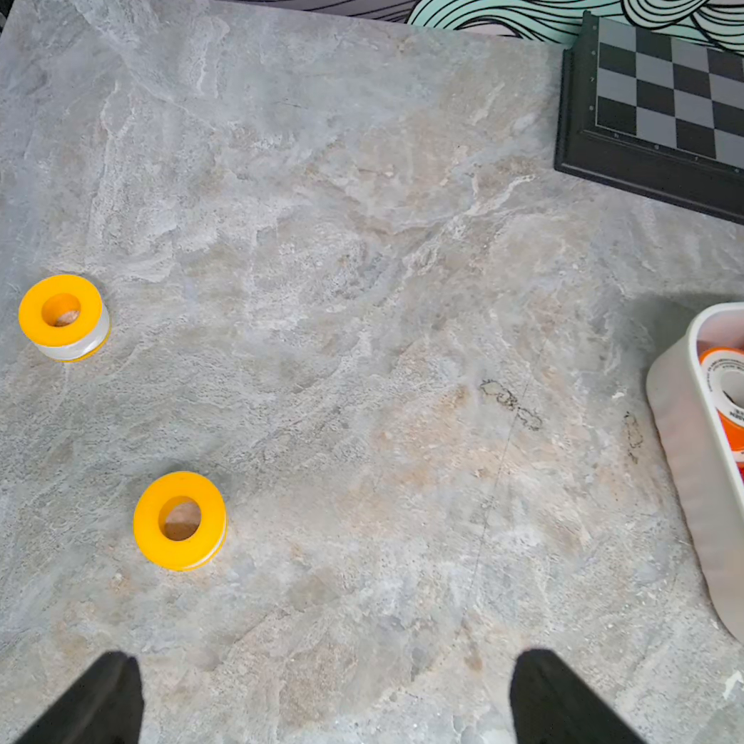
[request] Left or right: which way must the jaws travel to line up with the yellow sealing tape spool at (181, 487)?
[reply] I'd say left.
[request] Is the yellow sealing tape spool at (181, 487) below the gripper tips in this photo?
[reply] No.
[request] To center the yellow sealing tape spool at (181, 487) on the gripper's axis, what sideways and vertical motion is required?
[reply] It's 4.0 in to the left and 4.5 in down.
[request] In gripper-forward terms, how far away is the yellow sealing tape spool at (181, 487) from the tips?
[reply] 8.1 in ahead.
